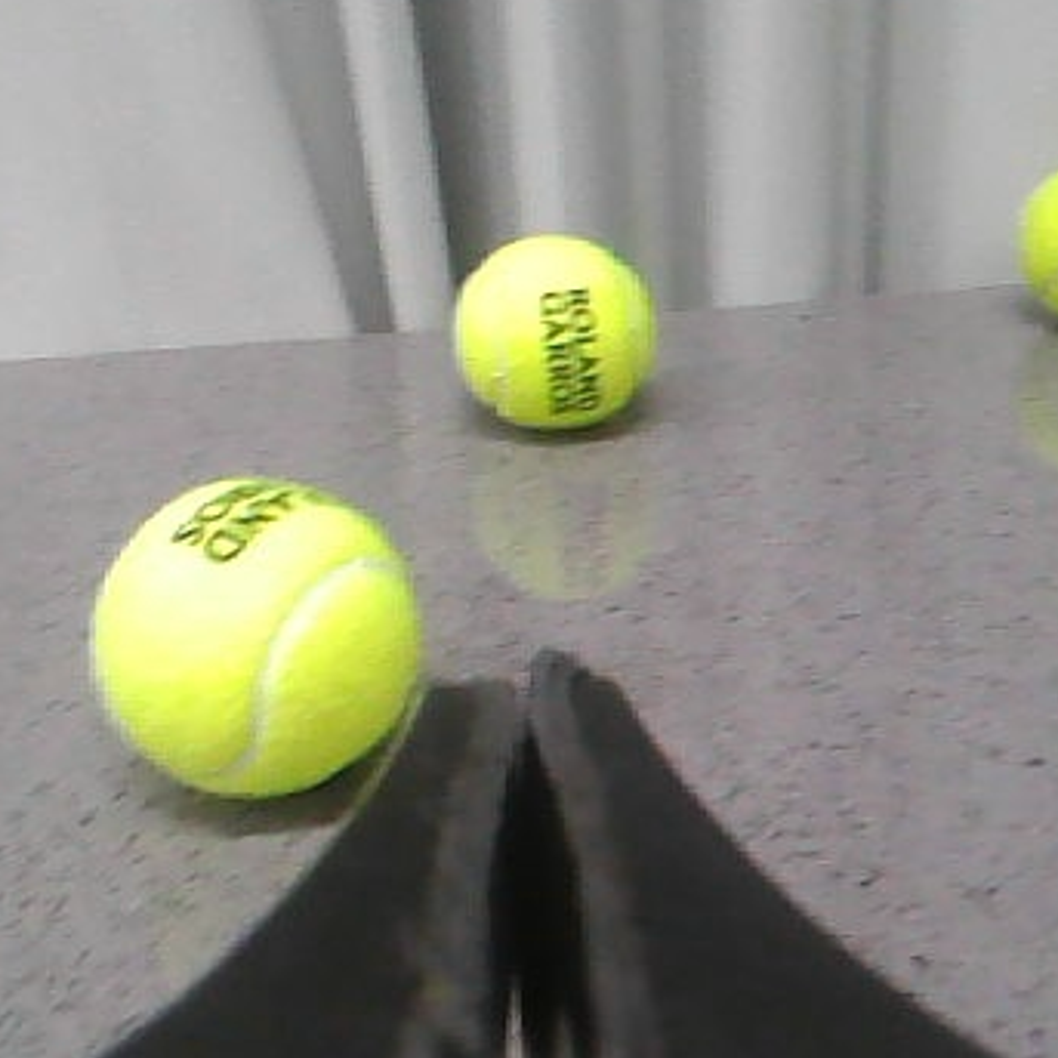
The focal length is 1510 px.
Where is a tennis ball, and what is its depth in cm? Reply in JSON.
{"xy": [257, 618], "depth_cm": 29.7}
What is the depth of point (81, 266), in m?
0.636
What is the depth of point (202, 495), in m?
0.322
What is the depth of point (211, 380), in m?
0.608
